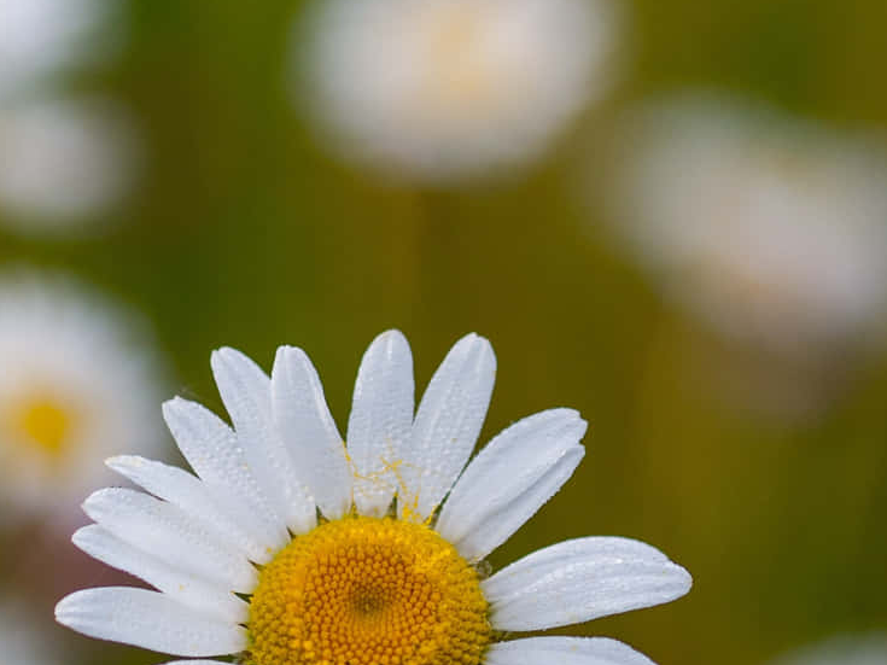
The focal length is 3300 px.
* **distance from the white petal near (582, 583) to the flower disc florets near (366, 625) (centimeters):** 1.5
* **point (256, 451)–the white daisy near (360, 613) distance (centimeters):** 1.3
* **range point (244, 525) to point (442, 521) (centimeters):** 1.4
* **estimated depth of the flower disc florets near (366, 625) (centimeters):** 23.0
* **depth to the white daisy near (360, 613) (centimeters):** 23.1
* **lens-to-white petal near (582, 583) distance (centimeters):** 22.9
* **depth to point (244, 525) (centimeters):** 23.5
